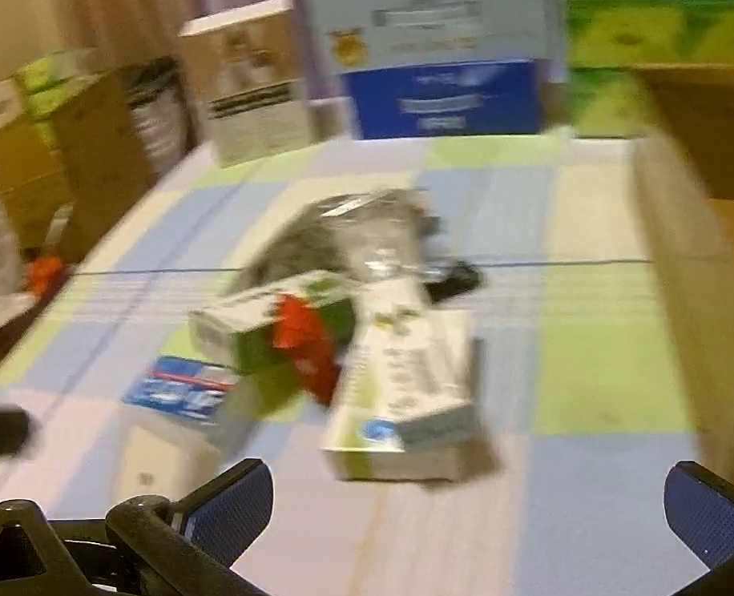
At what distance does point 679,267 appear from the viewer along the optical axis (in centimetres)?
30.5

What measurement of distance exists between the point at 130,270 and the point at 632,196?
0.490m

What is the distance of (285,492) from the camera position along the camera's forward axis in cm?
32.3

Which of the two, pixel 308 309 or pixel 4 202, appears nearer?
pixel 308 309

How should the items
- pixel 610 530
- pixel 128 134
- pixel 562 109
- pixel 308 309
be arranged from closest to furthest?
pixel 610 530, pixel 308 309, pixel 562 109, pixel 128 134

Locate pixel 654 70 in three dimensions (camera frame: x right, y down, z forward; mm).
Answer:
(222, -186, 416)

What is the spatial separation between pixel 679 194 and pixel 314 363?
9.07 inches

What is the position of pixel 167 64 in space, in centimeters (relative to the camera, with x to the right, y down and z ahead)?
(-62.2, -69.5, 164.6)

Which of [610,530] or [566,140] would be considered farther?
[566,140]

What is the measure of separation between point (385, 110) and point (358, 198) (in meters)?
0.266

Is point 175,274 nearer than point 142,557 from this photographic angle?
No

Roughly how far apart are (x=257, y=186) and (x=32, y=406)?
1.177 feet

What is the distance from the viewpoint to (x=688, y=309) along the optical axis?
28.9 centimetres

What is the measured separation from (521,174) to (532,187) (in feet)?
0.111

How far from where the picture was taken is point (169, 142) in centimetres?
167.3

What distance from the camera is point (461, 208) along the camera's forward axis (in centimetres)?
54.2

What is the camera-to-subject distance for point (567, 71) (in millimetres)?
581

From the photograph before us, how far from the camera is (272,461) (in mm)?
345

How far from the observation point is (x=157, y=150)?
5.412 ft

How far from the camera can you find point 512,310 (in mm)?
413

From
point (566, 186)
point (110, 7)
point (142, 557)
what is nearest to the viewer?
point (142, 557)

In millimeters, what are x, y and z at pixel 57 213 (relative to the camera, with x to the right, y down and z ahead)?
(-720, -196, 1243)

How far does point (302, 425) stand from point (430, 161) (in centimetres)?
37.4
